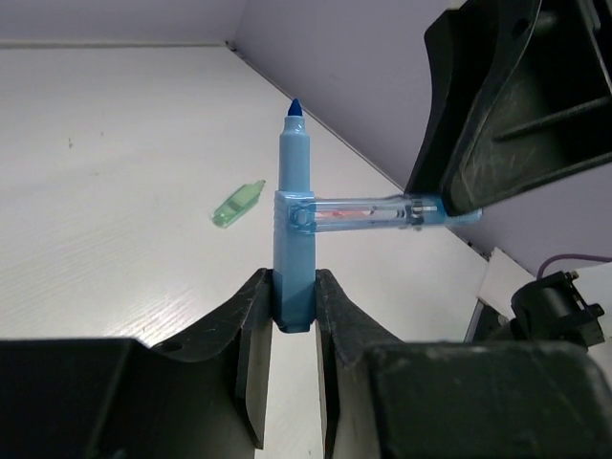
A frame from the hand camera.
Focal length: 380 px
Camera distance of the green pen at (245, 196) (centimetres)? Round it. 48 centimetres
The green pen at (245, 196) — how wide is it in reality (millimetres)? 29 millimetres
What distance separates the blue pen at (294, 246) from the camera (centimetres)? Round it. 12 centimetres
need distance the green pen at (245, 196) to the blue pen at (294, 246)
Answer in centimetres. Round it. 37 centimetres
